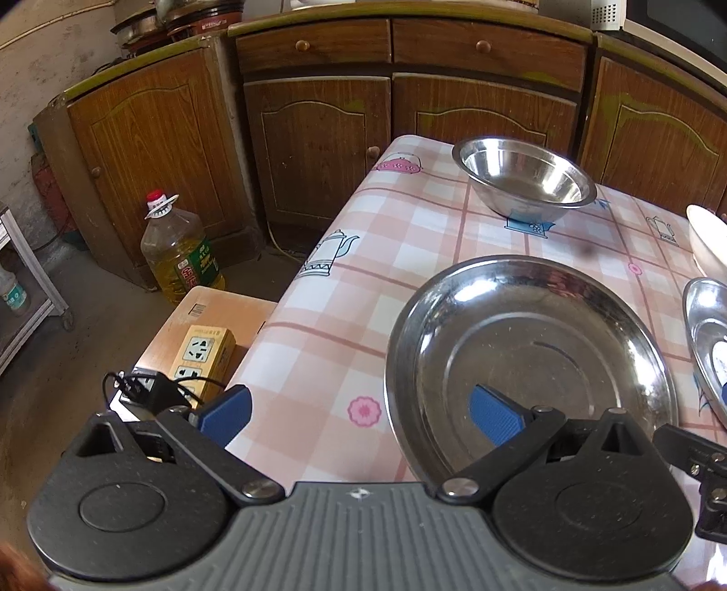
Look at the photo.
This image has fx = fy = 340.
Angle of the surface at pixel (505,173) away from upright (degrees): 52
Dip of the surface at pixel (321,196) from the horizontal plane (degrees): 88
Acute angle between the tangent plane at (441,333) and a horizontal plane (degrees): 36
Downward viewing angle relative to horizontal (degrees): 46
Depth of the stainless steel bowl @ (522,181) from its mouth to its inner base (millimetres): 39
